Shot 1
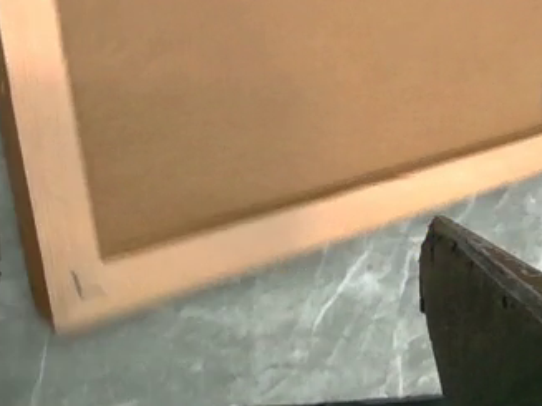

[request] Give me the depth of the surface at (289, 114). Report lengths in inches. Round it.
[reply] 10
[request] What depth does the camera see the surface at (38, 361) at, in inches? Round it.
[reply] 9
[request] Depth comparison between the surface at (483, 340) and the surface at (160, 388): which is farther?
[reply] surface at (160, 388)
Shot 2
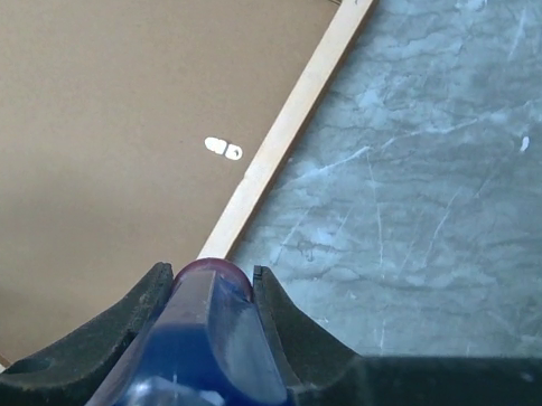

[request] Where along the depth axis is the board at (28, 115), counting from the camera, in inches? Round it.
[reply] 13
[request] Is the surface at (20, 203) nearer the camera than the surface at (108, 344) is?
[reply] No
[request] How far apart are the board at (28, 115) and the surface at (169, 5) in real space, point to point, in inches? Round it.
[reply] 5
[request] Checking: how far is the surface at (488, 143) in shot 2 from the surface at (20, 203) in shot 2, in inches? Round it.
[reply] 12
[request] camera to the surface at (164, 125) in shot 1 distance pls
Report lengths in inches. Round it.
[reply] 9
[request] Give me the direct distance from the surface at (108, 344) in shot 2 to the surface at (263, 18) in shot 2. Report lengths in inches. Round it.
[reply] 10
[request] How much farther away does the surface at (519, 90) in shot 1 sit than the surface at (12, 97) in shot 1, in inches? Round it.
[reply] 4
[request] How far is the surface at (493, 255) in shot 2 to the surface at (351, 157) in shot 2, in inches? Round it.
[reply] 4
